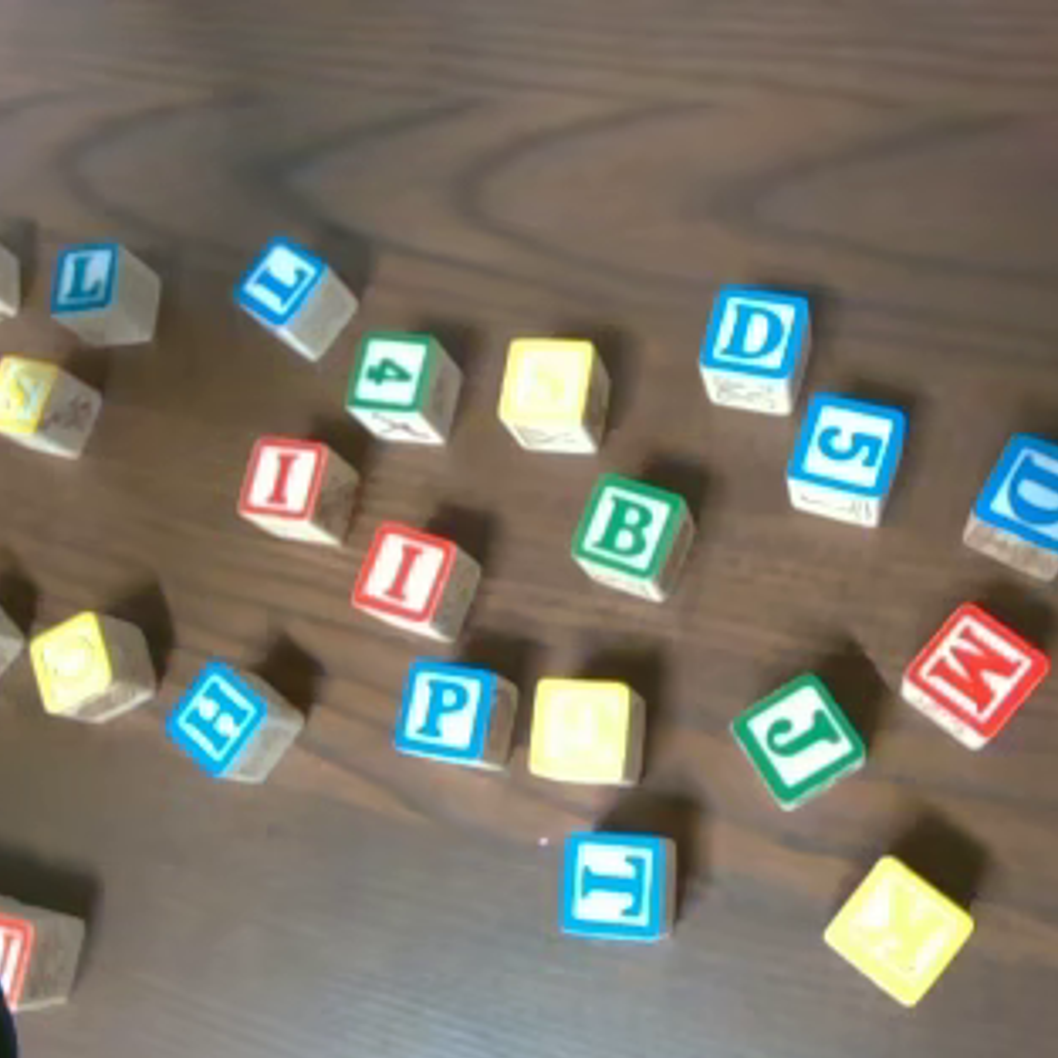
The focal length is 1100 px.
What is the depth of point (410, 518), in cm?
41.2
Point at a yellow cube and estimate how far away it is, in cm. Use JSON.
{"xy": [586, 711], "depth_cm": 34.6}
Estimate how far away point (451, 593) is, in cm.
37.5
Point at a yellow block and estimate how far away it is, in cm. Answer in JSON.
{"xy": [900, 931], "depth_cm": 30.6}
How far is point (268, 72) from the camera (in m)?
0.484
